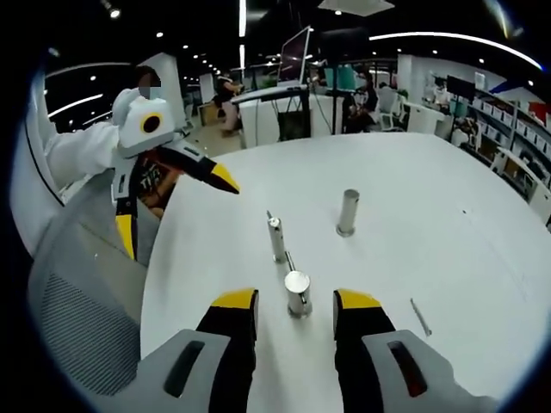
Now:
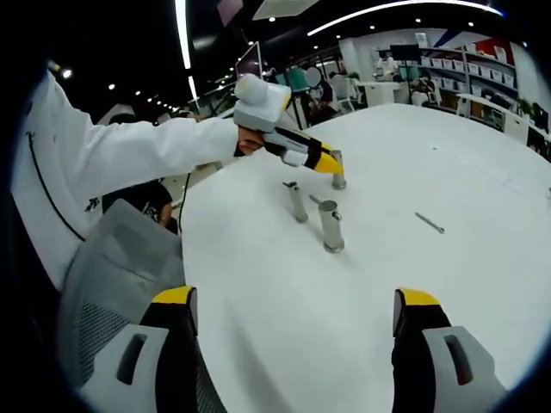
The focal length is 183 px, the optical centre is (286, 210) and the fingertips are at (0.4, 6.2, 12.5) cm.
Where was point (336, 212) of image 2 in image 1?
[305, 295]
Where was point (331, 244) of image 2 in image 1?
[294, 310]
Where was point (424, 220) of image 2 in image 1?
[416, 312]
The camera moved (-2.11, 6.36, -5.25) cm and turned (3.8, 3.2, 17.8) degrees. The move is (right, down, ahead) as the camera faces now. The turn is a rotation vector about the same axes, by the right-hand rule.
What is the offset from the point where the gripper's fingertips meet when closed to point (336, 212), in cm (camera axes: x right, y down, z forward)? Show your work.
Match in image 1: (305, 295)
Lens distortion: small
Corrected for the turn = (305, 295) rotated by (-3.8, -3.2, -17.8) degrees = (323, 301)
Shift in y = 301 - 212 = 89 px
Pixels from centre = 301 - 210 = 91 px
Depth = (focal length × move down - pixels from centre × move ahead) / shift = (183 × 6.36 - 91 × (-5.25)) / 89 = (1163.88 - (-477.75)) / 89 = 1641.63 / 89 = 18.4 cm
Right of the camera = (x - centre x) × depth / focal length = (336 - 286) × 18.4 / 183 = 5.0 cm
Down from the camera = (y - centre y) × depth / focal length = (212 - 210) × 18.4 / 183 = 0.2 cm
From the fingertips = (right, down, depth) - fingertips = (5.0, 0.2, 18.4) - (0.4, 6.2, 12.5) = (4.6, -6.0, 5.9) cm
Is that point where the fingertips would close? no
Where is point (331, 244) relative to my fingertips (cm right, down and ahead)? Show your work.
Match in image 1: (294, 310)
Lens distortion: too large to triangulate
Depth ≈ 20.8 cm
Right of the camera ≈ 5.2 cm
Down from the camera ≈ 4.0 cm
From the fingertips = (right, down, depth) - fingertips = (5.2, 4.0, 20.8) - (0.4, 6.2, 12.5) = (4.8, -2.2, 8.3) cm
Is that point where the fingertips would close? no
